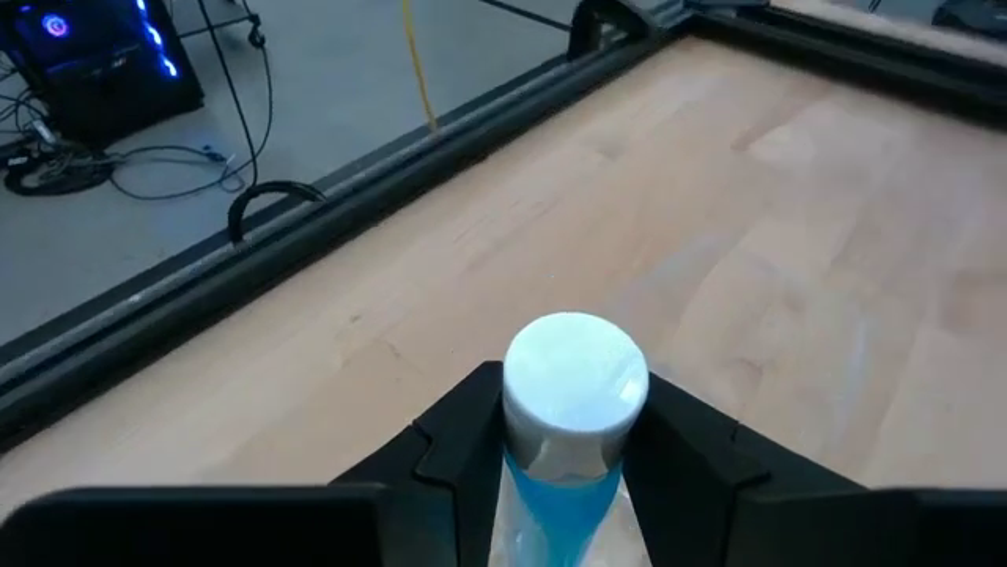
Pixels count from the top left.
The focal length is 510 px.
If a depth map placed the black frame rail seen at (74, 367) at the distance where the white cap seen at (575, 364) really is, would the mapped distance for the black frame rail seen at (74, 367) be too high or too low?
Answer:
Too low
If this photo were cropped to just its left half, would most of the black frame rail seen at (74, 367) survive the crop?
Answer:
Yes
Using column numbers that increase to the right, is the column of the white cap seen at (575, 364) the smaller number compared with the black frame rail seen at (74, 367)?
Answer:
No
